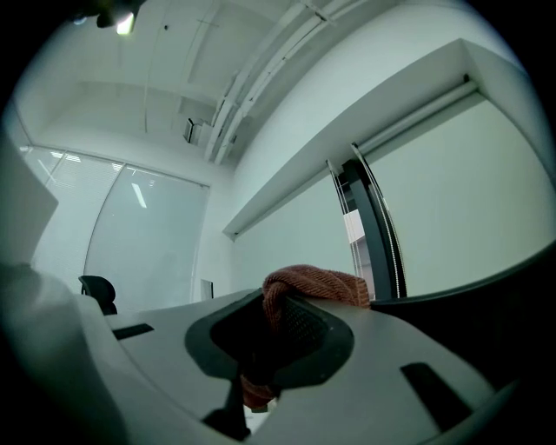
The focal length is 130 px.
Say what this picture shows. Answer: A wide-angle view from a gripper holding a reddish-brown cloth, looking up at a white room with windows and an exposed ceiling.
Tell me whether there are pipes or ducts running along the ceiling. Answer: Yes, there are.
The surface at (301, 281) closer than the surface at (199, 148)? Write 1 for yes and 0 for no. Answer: 1
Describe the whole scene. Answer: The camera looks upward past a white and black gripper with a reddish-brown textured cloth at its opening. Behind it is a bright white room with pale roller blinds on the right, glass panels on the left, and pipes along the ceiling. Part of a black chair shows at the left, and the edges of the image are dark and curved.
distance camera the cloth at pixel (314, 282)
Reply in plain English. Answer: Looking through the camera, the cloth at pixel (314, 282) is about 9.2 cm away.
